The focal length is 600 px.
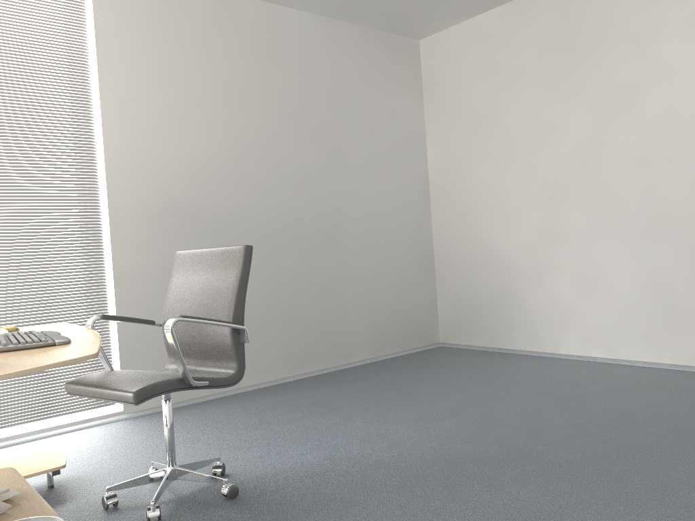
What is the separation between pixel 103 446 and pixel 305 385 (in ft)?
5.17

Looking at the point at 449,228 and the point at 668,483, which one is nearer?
the point at 668,483

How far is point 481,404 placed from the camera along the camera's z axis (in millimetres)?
3655

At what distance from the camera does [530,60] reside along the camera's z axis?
496 centimetres

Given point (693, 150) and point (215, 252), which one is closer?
point (215, 252)

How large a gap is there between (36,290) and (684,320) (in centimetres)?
427

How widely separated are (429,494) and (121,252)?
258 centimetres

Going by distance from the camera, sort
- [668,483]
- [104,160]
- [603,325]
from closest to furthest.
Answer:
[668,483]
[104,160]
[603,325]

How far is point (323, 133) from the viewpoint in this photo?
5061 millimetres

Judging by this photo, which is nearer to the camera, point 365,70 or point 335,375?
point 335,375

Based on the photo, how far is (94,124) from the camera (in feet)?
13.1

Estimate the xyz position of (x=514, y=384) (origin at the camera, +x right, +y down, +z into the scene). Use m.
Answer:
(1.14, 0.85, 4.09)

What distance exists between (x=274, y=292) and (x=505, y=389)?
1.87m

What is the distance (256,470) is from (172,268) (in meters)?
1.83

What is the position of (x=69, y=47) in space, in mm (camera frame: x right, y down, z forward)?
(-1779, -1362, 3853)

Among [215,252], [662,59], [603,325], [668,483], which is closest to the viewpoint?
[668,483]

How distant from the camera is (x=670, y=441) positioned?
110 inches

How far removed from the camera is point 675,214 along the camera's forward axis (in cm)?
418

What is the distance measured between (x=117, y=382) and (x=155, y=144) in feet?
7.37

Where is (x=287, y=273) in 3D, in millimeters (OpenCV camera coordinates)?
(-477, 105, 4780)

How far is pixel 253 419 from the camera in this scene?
3.68 metres

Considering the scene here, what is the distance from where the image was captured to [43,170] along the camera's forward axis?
372 cm

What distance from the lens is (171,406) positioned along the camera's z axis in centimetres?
256
